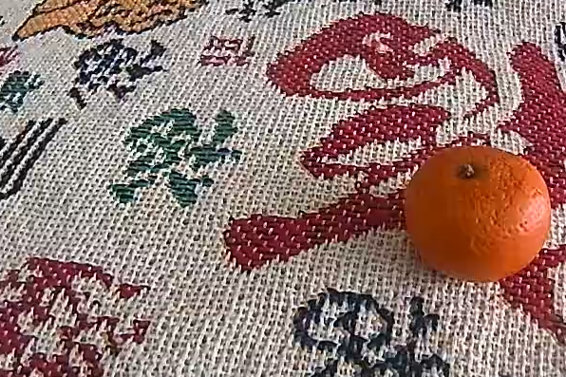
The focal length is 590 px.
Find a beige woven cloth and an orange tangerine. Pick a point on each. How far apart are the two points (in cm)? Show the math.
Beige woven cloth: pixel (308, 58), depth ≈ 19.2 cm
Orange tangerine: pixel (480, 215), depth ≈ 12.0 cm
Offset across the image ≈ 7.0 cm
Depth offset = 19.2 - 12.0 = 7.2 cm
Distance = √(offset across the image² + depth offset²) = √(7.0² + 7.2²) = 10.0 cm
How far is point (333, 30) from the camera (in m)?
0.203
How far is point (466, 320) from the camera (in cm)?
12.9
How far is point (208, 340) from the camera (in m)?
0.127
